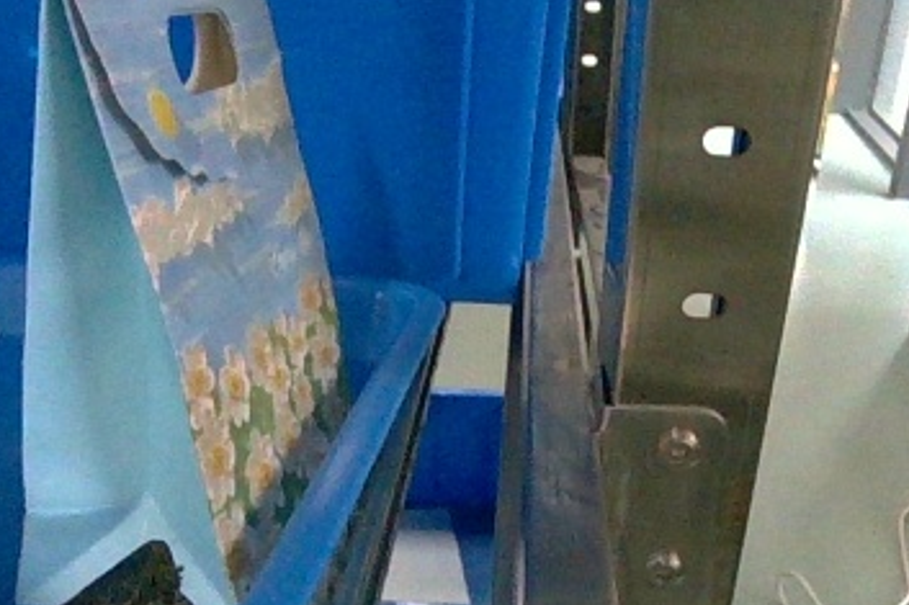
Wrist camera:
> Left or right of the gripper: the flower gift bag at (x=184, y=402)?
Left
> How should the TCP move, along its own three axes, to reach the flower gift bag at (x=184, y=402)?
Left 8.6 cm, down 5.6 cm, forward 11.6 cm
